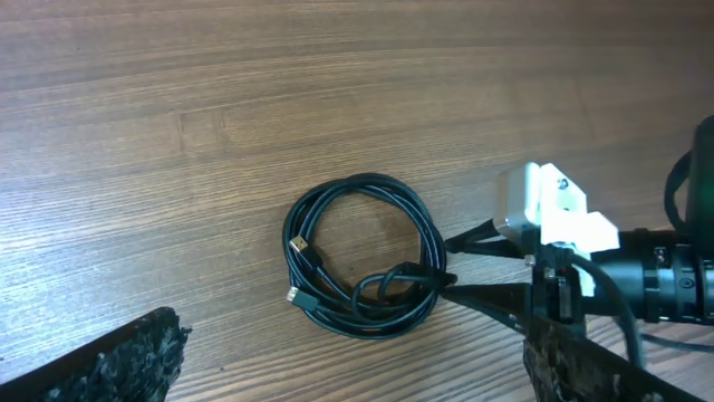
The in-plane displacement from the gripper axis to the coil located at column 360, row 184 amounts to 0.3 cm right and 6.1 cm down.
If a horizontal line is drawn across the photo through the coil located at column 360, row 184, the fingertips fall below it.
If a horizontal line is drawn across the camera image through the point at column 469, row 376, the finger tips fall above it.
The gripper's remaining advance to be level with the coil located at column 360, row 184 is 23.8 cm.
